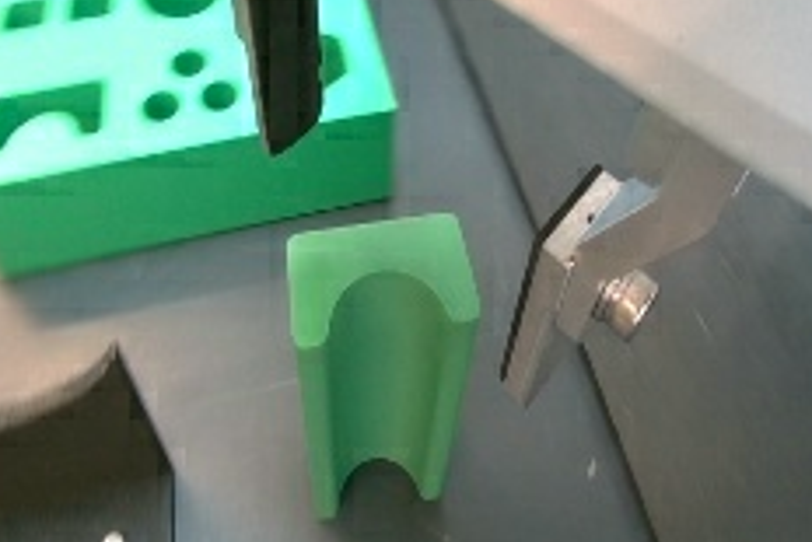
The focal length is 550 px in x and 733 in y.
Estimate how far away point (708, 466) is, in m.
0.224
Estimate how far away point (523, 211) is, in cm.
33.2
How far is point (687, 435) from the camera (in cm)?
23.3
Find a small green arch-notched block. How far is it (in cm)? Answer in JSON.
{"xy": [386, 316], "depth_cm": 19.2}
